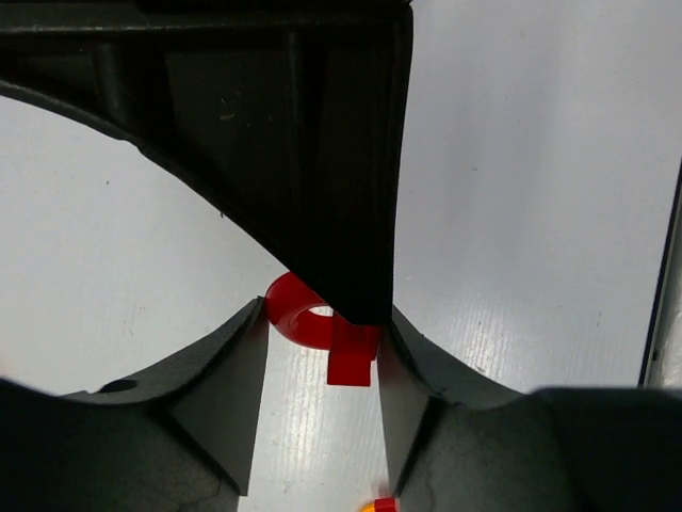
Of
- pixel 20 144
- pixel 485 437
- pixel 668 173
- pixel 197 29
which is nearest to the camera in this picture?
pixel 485 437

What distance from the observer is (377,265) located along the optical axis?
11.4 centimetres

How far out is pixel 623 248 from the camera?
29.0cm

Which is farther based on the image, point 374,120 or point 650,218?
point 650,218

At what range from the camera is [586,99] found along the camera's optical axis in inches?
11.38

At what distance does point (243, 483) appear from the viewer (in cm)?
11.0

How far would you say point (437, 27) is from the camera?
11.76 inches

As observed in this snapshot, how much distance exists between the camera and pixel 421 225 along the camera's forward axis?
0.31 meters

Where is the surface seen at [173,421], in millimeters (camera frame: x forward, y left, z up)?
(64, 26, -25)

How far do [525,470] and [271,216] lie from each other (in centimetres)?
8.2

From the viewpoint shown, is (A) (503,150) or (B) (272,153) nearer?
(B) (272,153)

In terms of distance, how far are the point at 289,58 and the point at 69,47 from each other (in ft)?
0.14

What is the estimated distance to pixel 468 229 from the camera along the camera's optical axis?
0.30 metres

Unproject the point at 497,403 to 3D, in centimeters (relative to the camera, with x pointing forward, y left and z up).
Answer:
(6.4, -2.4, -2.2)

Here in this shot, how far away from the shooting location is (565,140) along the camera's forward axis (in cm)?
29.2

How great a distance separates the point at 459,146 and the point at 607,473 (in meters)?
0.29

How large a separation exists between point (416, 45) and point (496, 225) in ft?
0.47

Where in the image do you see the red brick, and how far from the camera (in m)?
[350, 357], 0.140 m
